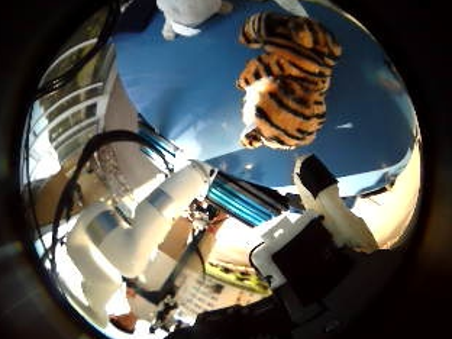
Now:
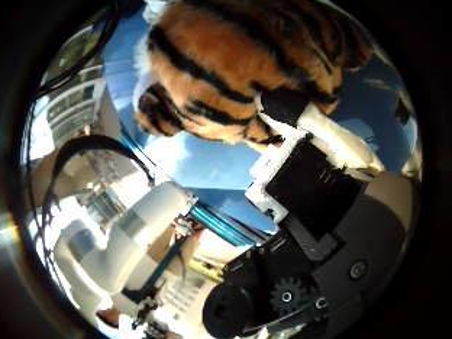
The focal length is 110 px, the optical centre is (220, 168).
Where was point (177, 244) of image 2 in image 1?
[194, 241]
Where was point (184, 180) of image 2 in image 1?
[205, 153]
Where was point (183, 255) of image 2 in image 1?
[201, 253]
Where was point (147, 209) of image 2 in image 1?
[172, 185]
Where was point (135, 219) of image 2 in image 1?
[162, 195]
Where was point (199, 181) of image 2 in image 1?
[217, 149]
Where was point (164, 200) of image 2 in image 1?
[186, 178]
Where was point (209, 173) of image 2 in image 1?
[224, 138]
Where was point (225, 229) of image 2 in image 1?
[241, 207]
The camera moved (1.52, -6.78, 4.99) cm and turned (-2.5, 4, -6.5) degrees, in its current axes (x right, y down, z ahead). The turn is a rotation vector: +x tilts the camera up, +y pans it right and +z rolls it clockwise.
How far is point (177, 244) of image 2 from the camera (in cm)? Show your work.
Same point in image 1: (194, 241)
Lens distortion: too large to triangulate
Depth by eye ≈ 63.2 cm
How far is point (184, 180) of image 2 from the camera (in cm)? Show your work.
Same point in image 1: (205, 153)
Lens distortion: small
Without the rotation = (205, 153) rotated by (2.5, -4, 6.5) degrees = (199, 146)
Parallax in y = 146 − 180 = -34 px
Pixels from centre = 146 − 168 = -22 px
Depth = (focal length × move down − pixels from centre × move ahead) / parallax = (110 × (-6.78) − (-22) × 4.99) / (-34) = (-745.8 − (-109.78)) / (-34) = -636.02 / (-34) = 18.7 cm
